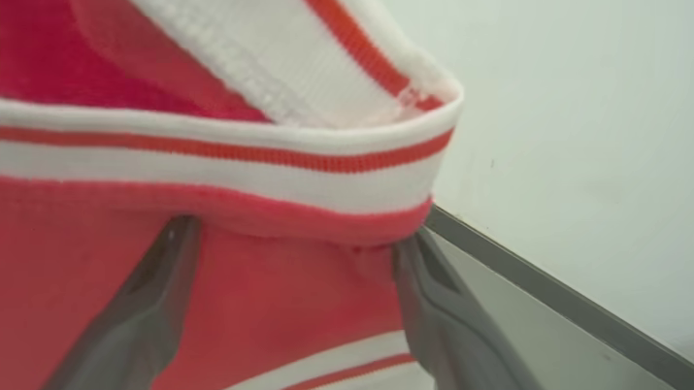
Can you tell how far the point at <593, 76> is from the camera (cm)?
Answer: Roughly 50.8cm
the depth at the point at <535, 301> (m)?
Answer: Roughly 0.695m
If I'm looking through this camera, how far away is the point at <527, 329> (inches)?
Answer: Roughly 26.3in
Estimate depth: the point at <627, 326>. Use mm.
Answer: Roughly 600mm
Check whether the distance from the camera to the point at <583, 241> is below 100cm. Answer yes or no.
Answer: Yes
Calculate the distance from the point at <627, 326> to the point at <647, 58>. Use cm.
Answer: Roughly 32.9cm
